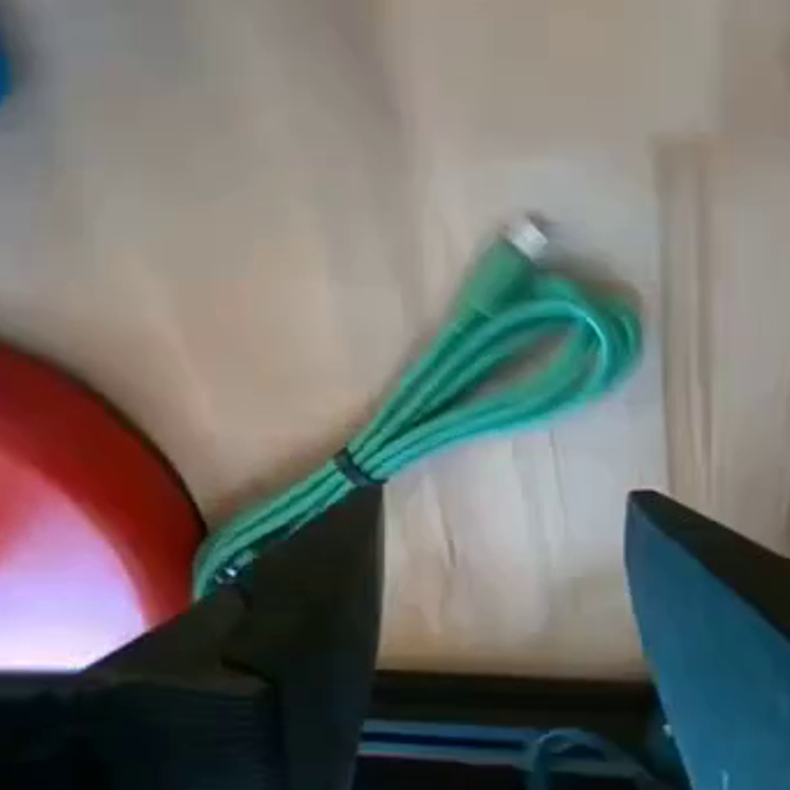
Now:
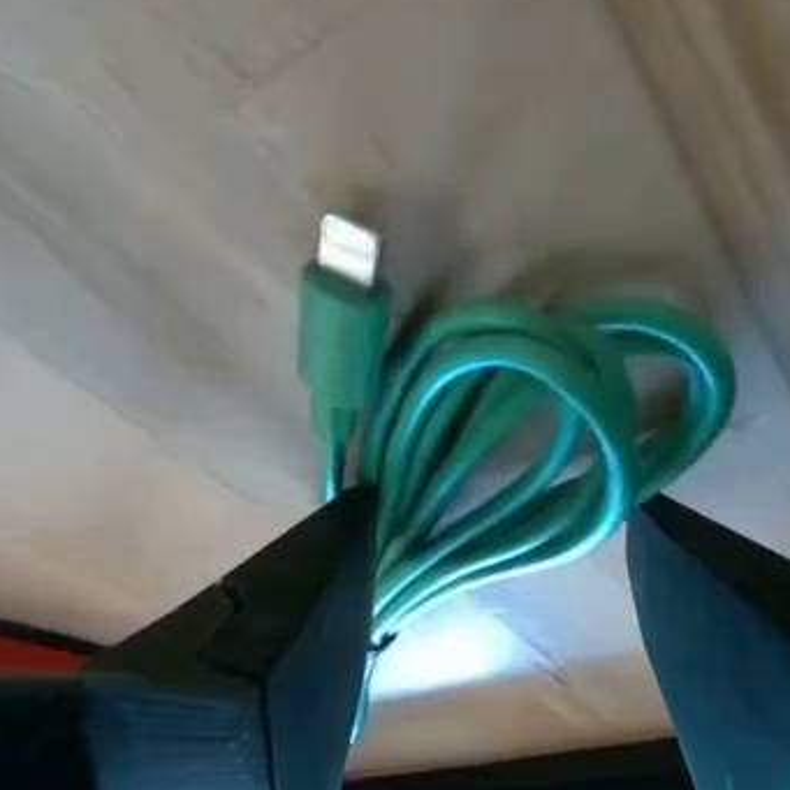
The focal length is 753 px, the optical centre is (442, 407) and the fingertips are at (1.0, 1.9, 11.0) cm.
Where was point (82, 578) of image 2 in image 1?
[195, 378]
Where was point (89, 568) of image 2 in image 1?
[208, 372]
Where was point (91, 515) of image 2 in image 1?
[247, 334]
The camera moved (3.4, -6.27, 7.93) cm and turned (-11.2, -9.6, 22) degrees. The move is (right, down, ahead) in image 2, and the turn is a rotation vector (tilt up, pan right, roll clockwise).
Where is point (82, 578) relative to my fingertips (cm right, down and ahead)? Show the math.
Match in image 1: (195, 378)
Lens distortion: small
With the camera's turn undone = (195, 378) rotated by (11.2, 9.6, -22) degrees = (303, 305)
Shift in y = 305 − 578 = -273 px
Pixels from centre = 305 − 407 = -102 px
Depth = (focal length × move down − pixels from centre × move ahead) / shift = (753 × (-6.27) − (-102) × 7.93) / (-273) = (-4721.31 − (-808.86)) / (-273) = -3912.45 / (-273) = 14.3 cm
Right of the camera = (x − centre x) × depth / focal length = (82 − 442) × 14.3 / 753 = -6.8 cm
Down from the camera = (y − centre y) × depth / focal length = (578 − 407) × 14.3 / 753 = 3.2 cm
Offset = (right, down, depth) − fingertips = (-6.8, 3.2, 14.3) − (1.0, 1.9, 11.0) = (-7.8, 1.3, 3.3) cm
Between the fingers? no
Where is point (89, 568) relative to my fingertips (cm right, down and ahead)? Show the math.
Match in image 1: (208, 372)
Lens distortion: small
With the camera's turn undone = (208, 372) rotated by (11.2, 9.6, -22) degrees = (311, 295)
Shift in y = 295 − 568 = -273 px
Pixels from centre = 295 − 407 = -112 px
Depth = (focal length × move down − pixels from centre × move ahead) / shift = (753 × (-6.27) − (-112) × 7.93) / (-273) = (-4721.31 − (-888.16)) / (-273) = -3833.15 / (-273) = 14.0 cm
Right of the camera = (x − centre x) × depth / focal length = (89 − 442) × 14.0 / 753 = -6.6 cm
Down from the camera = (y − centre y) × depth / focal length = (568 − 407) × 14.0 / 753 = 3.0 cm
Offset = (right, down, depth) − fingertips = (-6.6, 3.0, 14.0) − (1.0, 1.9, 11.0) = (-7.6, 1.1, 3.0) cm
Between the fingers? no
